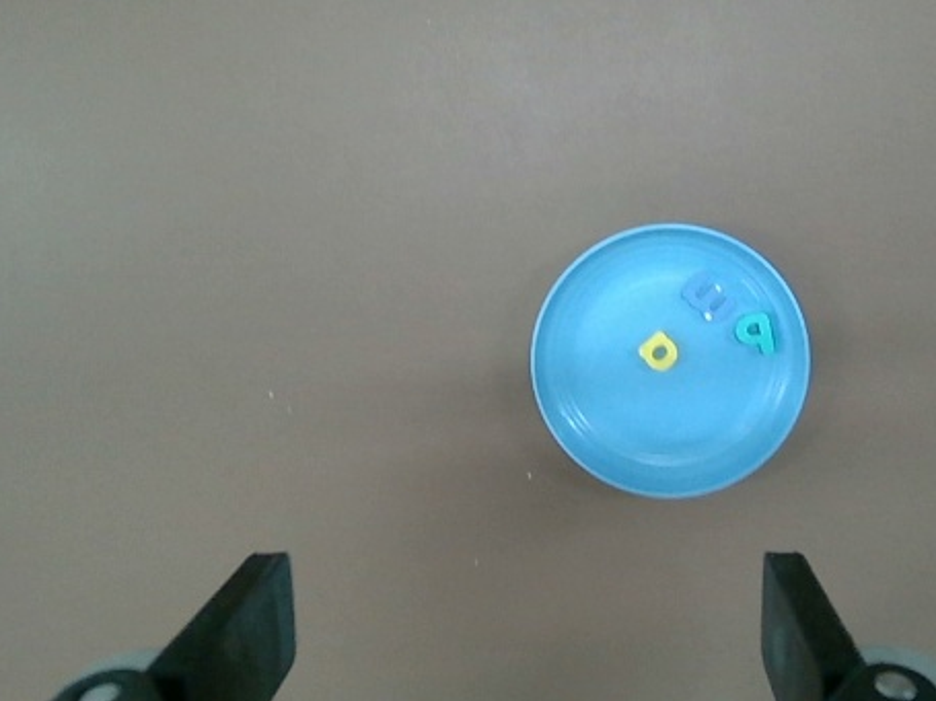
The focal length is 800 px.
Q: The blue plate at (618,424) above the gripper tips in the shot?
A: Yes.
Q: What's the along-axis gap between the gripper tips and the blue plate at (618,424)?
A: About 416 millimetres, forward only.
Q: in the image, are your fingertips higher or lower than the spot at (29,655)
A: The fingertips are higher in the image.
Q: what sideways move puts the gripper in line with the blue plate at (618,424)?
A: My estimate is 37 millimetres right.
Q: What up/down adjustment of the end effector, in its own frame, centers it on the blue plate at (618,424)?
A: You'd move 88 millimetres down.
